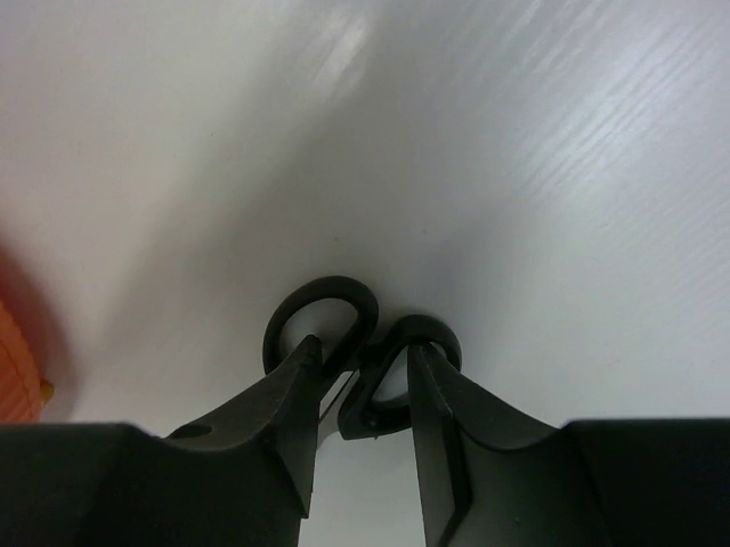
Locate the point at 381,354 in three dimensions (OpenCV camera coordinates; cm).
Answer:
(0.3, 2.5, 14.4)

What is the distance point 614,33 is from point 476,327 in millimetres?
88

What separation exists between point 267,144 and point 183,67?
0.089ft

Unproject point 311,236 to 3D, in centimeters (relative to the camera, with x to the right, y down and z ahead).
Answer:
(-1.7, -1.2, 13.3)

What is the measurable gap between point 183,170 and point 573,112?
0.105 metres

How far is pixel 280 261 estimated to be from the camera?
13.8 centimetres

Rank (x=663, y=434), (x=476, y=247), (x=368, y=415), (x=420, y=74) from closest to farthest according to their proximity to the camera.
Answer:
(x=663, y=434) → (x=420, y=74) → (x=476, y=247) → (x=368, y=415)

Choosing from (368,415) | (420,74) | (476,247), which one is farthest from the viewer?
(368,415)

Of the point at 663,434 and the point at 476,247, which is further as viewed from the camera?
the point at 476,247

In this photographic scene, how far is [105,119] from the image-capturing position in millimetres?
119

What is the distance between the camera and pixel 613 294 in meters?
0.138

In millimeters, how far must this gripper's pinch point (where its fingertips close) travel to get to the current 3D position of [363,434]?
36

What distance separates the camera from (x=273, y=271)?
0.460ft

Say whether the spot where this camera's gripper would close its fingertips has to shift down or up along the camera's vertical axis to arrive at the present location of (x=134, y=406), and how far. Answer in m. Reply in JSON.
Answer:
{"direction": "down", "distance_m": 0.028}

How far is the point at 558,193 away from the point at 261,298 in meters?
0.095

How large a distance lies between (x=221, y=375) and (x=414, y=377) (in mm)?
76

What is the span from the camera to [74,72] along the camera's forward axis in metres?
0.113

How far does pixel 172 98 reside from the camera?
0.115 metres

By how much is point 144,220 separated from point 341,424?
0.094 meters

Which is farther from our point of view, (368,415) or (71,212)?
(368,415)

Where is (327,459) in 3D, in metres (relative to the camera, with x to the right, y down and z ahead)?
(-0.018, 0.076, 0.185)

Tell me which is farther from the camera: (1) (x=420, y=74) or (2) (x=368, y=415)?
(2) (x=368, y=415)

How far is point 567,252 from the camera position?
13.1cm

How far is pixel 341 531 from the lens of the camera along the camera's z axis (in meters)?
0.213

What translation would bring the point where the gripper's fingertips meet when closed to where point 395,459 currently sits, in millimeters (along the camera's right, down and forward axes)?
(12, 51, 33)

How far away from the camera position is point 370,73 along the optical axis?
0.360 ft

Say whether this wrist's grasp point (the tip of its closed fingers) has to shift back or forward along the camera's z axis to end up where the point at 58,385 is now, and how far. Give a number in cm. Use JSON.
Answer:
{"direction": "forward", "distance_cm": 2.3}
